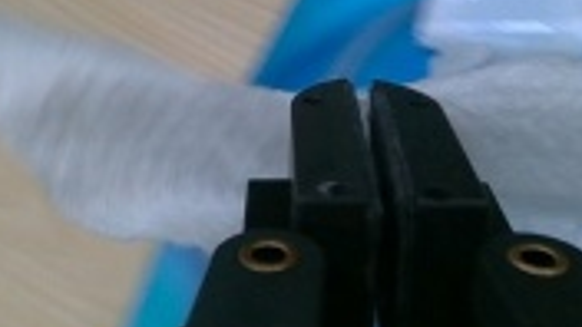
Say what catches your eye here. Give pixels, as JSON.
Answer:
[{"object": "white wet wipe", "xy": [133, 137]}]

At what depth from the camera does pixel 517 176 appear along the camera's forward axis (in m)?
0.12

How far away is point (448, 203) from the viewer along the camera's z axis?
0.07m

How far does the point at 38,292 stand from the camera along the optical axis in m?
0.22

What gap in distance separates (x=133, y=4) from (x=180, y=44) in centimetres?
3.4

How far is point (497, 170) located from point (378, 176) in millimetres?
32

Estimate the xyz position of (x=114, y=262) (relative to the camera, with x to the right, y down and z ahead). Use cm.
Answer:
(-5.3, 2.9, 22.1)

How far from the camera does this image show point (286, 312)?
0.210 feet

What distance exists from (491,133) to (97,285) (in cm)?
14.1

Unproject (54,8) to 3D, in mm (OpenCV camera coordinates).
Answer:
(-98, -65, 294)

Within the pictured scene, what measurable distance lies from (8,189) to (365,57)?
0.451 ft

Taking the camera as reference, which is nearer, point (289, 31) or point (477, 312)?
point (477, 312)

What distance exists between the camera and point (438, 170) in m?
0.08

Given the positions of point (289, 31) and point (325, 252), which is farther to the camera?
point (289, 31)

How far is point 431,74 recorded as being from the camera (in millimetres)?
159

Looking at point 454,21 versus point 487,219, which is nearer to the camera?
point 487,219

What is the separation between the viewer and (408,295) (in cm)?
7.7

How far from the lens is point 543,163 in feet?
0.38
